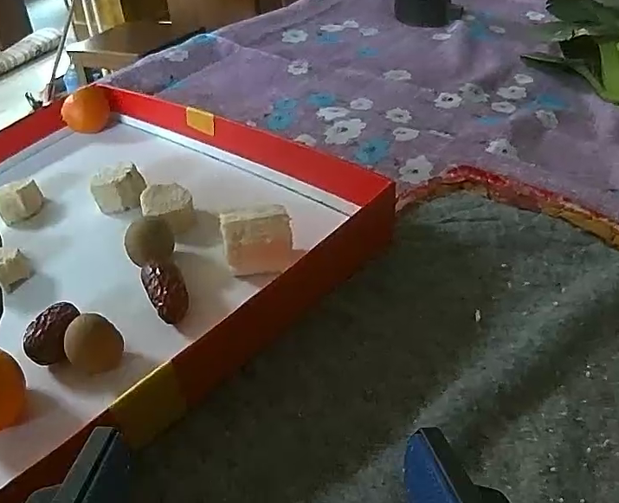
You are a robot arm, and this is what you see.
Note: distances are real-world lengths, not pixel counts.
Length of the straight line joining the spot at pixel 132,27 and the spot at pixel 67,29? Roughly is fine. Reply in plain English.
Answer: Straight-line distance, the spot at pixel 132,27 to the spot at pixel 67,29: 777 millimetres.
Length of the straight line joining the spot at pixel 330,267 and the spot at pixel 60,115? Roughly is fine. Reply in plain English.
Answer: Straight-line distance, the spot at pixel 330,267 to the spot at pixel 60,115: 259 millimetres.
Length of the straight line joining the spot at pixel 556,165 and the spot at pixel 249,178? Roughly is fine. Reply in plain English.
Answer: Straight-line distance, the spot at pixel 556,165 to the spot at pixel 249,178: 183 millimetres.
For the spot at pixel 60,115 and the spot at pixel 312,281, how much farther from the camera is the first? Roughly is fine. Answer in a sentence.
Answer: The front-to-back separation from the spot at pixel 312,281 back to the spot at pixel 60,115 is 149 millimetres.
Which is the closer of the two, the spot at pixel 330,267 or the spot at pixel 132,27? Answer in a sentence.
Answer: For the spot at pixel 330,267 versus the spot at pixel 132,27, closer to the camera is the spot at pixel 330,267.
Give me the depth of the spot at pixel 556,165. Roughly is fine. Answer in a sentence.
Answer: By my estimate, the spot at pixel 556,165 is 299 millimetres from the camera.
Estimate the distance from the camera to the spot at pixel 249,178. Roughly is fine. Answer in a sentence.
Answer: The estimated depth of the spot at pixel 249,178 from the camera is 285 millimetres.
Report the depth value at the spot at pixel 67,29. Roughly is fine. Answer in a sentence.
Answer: The camera's distance to the spot at pixel 67,29 comes out to 2067 millimetres.
